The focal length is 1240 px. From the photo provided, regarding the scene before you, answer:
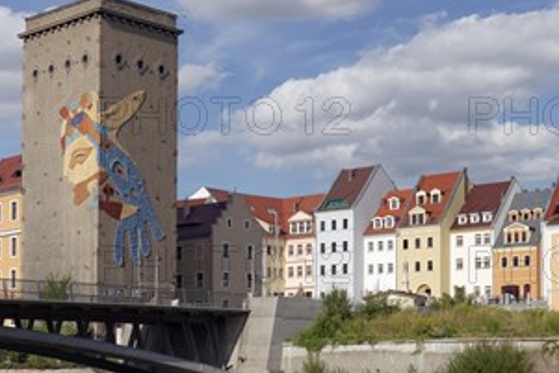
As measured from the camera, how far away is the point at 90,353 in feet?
218

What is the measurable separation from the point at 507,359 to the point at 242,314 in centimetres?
1765

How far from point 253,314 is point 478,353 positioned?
15.7m

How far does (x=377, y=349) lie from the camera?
68153mm

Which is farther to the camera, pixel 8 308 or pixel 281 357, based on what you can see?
pixel 281 357

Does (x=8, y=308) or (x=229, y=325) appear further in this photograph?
(x=229, y=325)

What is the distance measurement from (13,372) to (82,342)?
15.6 metres

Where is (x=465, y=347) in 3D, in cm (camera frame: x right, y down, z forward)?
(960, 835, 6427)

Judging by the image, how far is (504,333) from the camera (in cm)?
6551

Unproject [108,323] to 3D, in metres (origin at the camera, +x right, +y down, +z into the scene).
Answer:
(-9.30, 7.48, 67.68)

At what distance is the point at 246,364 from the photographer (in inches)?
2846

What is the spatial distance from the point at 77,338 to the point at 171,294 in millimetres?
15627

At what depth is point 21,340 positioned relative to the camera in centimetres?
6077

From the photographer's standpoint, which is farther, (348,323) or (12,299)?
(348,323)

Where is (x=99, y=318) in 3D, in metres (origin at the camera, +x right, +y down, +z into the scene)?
(-9.66, 7.07, 66.67)

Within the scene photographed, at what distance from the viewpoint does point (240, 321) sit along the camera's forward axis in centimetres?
7351

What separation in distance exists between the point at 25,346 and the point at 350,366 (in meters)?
17.9

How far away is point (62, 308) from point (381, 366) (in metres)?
17.6

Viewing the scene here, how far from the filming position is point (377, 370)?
68.0 metres

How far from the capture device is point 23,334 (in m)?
60.9

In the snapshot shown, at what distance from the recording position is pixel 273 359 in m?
71.5
